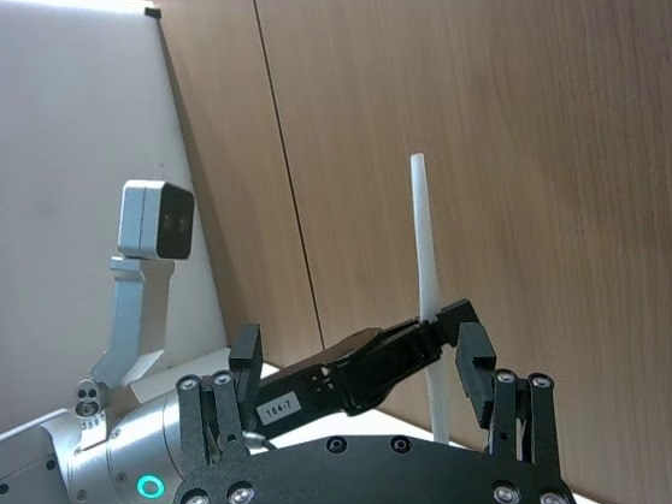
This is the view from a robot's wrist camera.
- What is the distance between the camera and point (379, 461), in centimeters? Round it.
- approximately 11 centimeters
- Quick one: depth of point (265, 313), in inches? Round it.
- approximately 31 inches
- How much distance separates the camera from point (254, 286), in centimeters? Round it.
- approximately 80 centimeters
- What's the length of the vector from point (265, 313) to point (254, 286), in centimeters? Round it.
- approximately 5 centimeters
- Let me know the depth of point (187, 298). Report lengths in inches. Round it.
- approximately 36 inches
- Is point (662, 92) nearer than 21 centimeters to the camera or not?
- no
